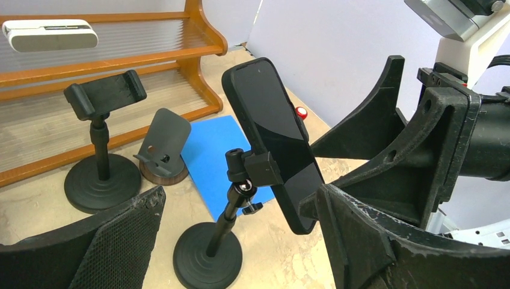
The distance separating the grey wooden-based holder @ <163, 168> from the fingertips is 13.0 inches.
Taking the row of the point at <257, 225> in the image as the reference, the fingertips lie above it.
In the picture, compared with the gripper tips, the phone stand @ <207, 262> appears lower.
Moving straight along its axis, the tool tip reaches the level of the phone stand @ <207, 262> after 2.3 inches.
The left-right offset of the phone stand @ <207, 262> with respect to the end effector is 2.8 inches to the left.
